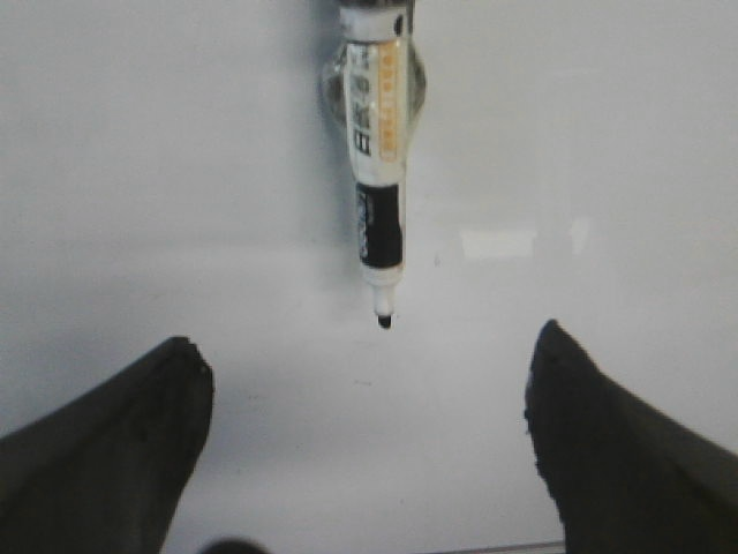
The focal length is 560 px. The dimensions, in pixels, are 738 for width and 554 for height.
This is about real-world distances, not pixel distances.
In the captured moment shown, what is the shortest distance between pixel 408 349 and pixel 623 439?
0.521 feet

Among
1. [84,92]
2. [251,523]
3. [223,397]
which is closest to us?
[84,92]

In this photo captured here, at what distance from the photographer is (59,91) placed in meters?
0.164

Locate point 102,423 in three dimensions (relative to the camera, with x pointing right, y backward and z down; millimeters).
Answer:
(-37, -78, 24)

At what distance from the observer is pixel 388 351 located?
9.31 inches

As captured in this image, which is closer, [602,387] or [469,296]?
[602,387]

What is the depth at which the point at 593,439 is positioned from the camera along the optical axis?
0.284 feet

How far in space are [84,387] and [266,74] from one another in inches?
6.04

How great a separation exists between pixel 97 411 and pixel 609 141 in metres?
0.169

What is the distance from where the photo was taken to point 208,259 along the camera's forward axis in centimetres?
20.1

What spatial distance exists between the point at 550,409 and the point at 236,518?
25.2 centimetres

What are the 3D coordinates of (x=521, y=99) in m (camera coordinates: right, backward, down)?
(0.047, -0.177, -0.047)

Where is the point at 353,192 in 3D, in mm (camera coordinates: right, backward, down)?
(-6, -191, -20)

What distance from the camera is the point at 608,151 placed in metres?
0.190

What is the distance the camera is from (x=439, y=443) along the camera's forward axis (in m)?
0.277

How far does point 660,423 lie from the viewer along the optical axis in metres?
0.080

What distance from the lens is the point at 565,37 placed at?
0.550 feet

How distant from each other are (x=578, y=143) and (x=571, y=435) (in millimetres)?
120

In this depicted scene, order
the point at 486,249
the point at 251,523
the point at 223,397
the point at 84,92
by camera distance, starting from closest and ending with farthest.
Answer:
the point at 84,92 → the point at 486,249 → the point at 223,397 → the point at 251,523

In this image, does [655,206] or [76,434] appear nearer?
[76,434]

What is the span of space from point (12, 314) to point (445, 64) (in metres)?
0.177

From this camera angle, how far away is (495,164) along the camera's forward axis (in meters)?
0.189

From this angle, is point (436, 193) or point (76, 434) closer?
point (76, 434)
